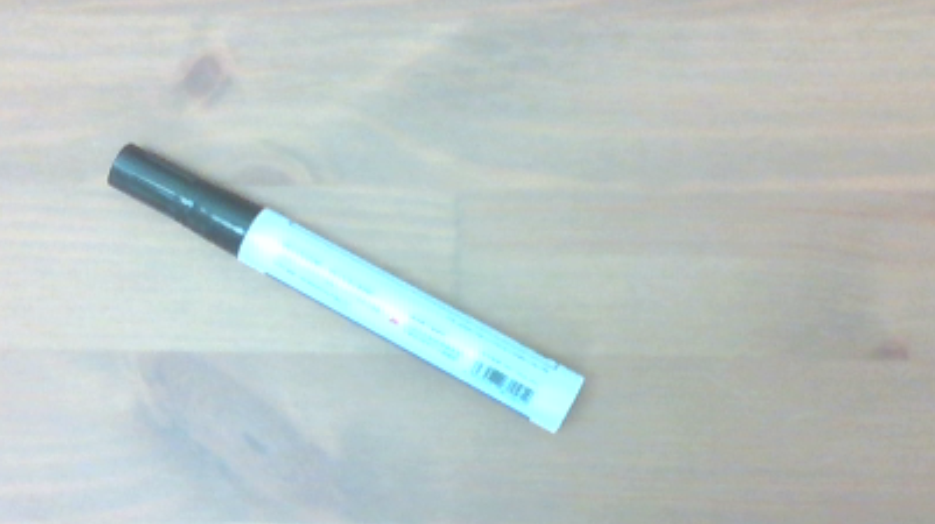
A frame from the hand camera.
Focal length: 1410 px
### Before the grasp: does the marker fit within a 3 cm grip aperture? Return a boolean.
True

### Compute the real length of the marker. Report lengths in cm. Tell me briefly.
Maybe 13.1 cm.

